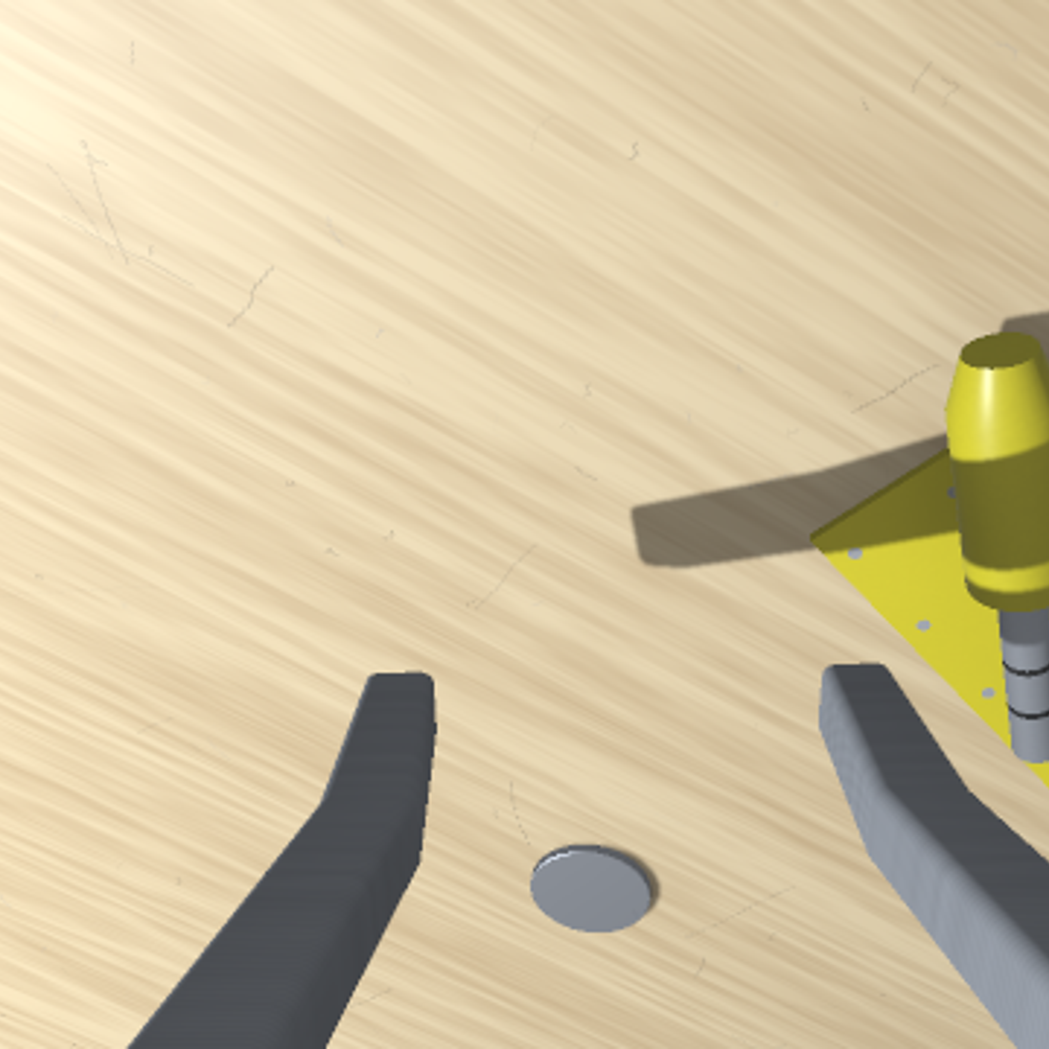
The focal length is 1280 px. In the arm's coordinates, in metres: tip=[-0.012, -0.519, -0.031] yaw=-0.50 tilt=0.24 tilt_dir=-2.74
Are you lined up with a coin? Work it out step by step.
Coin: pixel (590, 887)
Going straight down, the gripper lands at: (646, 551)
Gap right in the image ~ -0.007 m
Gap up in the image ~ -0.068 m
Image right, in the arm's axes = (cos(yaw), sin(yaw)) = (cos(-0.50), sin(-0.50)) = (0.878, -0.479)
Image up, in the arm's axes = (-sin(yaw), cos(yaw)) = (0.479, 0.878)
Move = gap right * image right + gap up * image up = -0.007 * (0.878, -0.479) + (-0.068) * (0.479, 0.878) = (-0.039, -0.056) m
Target = tip + move = (-0.012, -0.519) + (-0.039, -0.056) = (-0.051, -0.575) m
Length of the move = sqrt((-0.039)**2 + (-0.056)**2) = 0.068 m
Lined up (within 0.02 m)? 0.068 >= 0.02, so no
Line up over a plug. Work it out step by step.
Plug: pixel (1015, 517)
Going straight down, the gripper lands at: (646, 551)
Gap right in the image ~ 0.044 m
Gap up in the image ~ 0.020 m
Image right, in the arm's axes = (cos(yaw), sin(yaw)) = (cos(-0.50), sin(-0.50)) = (0.878, -0.479)
Image up, in the arm's axes = (-sin(yaw), cos(yaw)) = (0.479, 0.878)
Move = gap right * image right + gap up * image up = 0.044 * (0.878, -0.479) + 0.020 * (0.479, 0.878) = (0.048, -0.004) m
Target = tip + move = (-0.012, -0.519) + (0.048, -0.004) = (0.036, -0.523) m
Length of the move = sqrt(0.048**2 + (-0.004)**2) = 0.048 m
Already lined up (within 0.02 m)? 0.048 >= 0.02, so no
